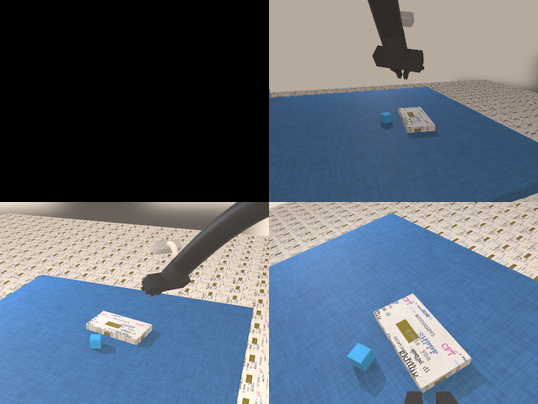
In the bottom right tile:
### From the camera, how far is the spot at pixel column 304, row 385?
347 millimetres

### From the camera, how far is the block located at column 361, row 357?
338 millimetres

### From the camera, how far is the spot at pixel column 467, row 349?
360 millimetres

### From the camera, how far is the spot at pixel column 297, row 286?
550 millimetres

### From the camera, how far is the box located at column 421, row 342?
355 millimetres

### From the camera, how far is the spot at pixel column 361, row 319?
439 millimetres

